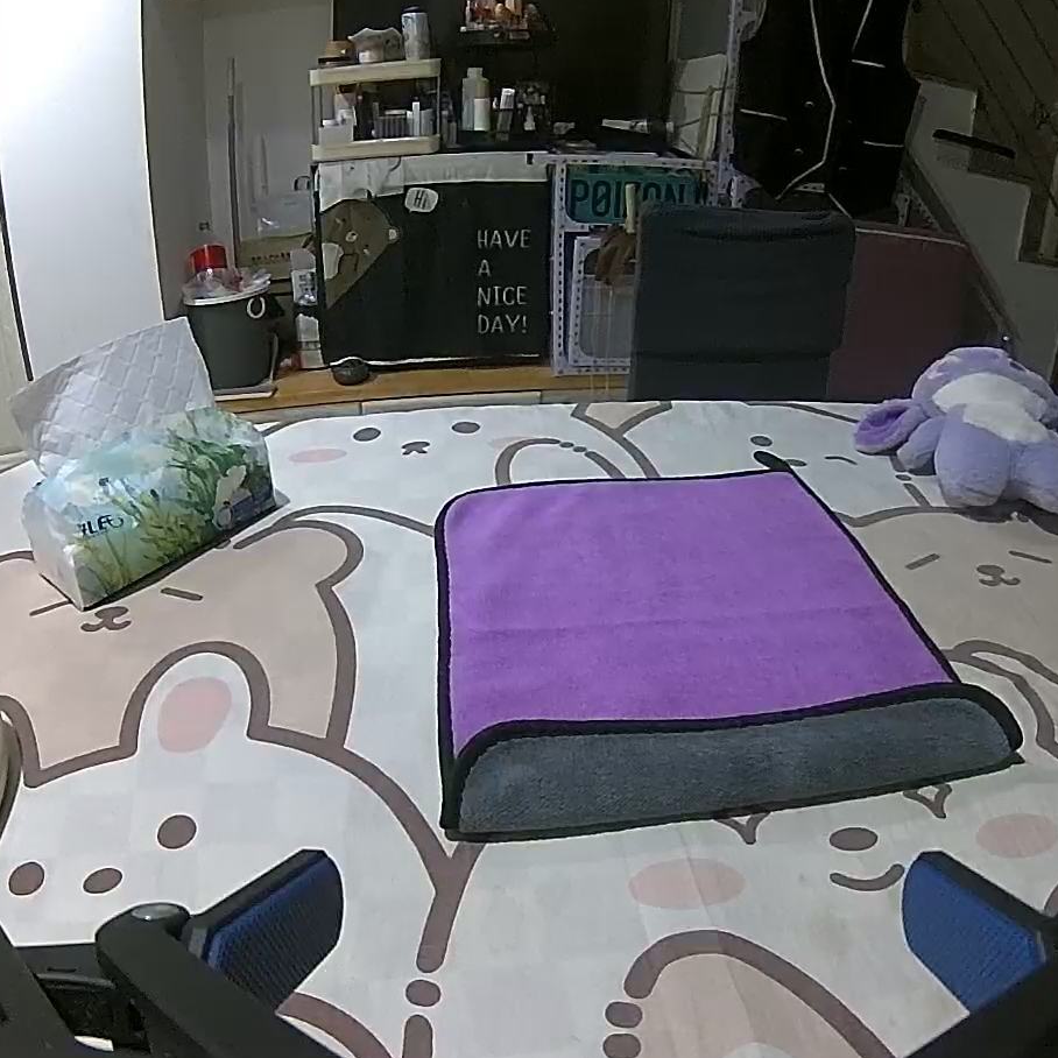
Input: Of the grey underside seen at (569, 782) and the tissue pack seen at (188, 477), which is a longer way from the camera?
Output: tissue pack
Input: Jaw opening for the grey underside seen at (569, 782)? Use inches.
Output: 1.6
Input: How far is the grey underside seen at (569, 782) away from the tissue pack seen at (188, 477)? Use inches.
Output: 13.7
